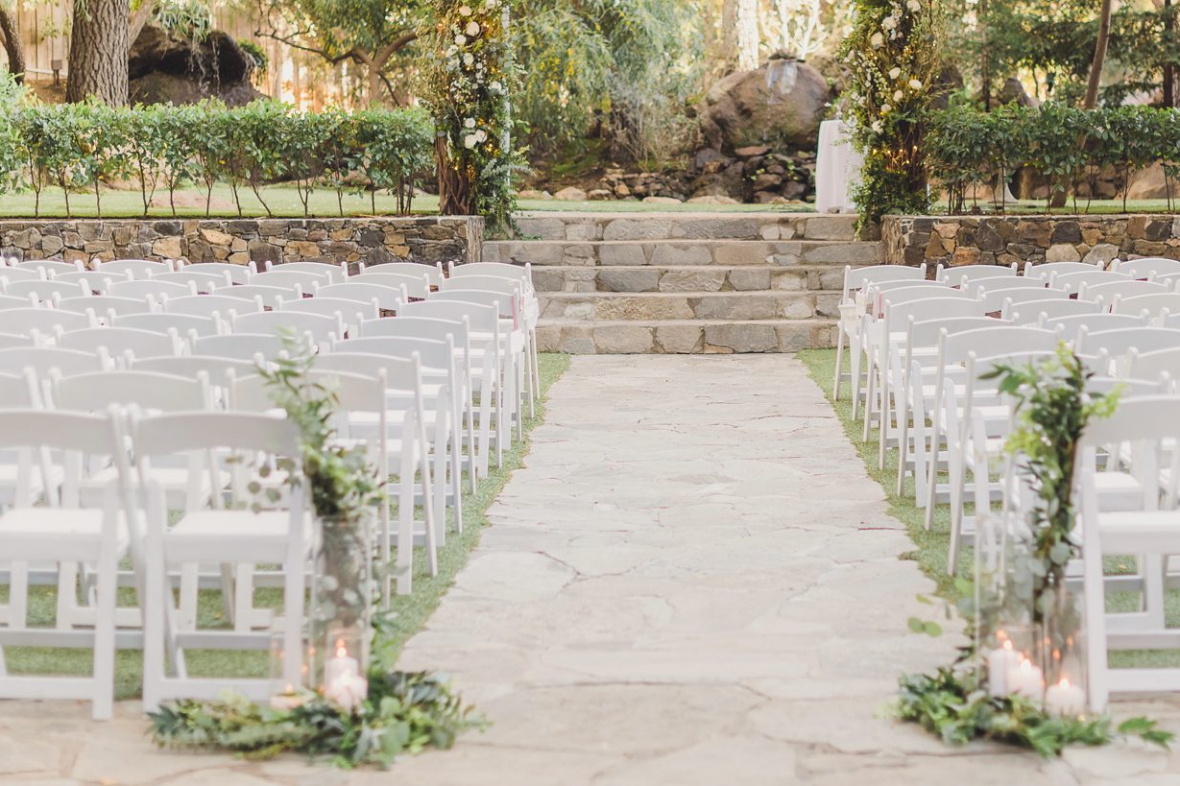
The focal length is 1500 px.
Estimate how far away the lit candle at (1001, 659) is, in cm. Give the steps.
Endpoints: (1004, 634), (993, 695)
Actual span ≈ 15.6 cm
Apparent span = √((1004 - 993)² + (695 - 634)²) = 62 px
Depth = focal length × actual span / apparent span = 1500 × 15.6 / 62 = 377.4 cm
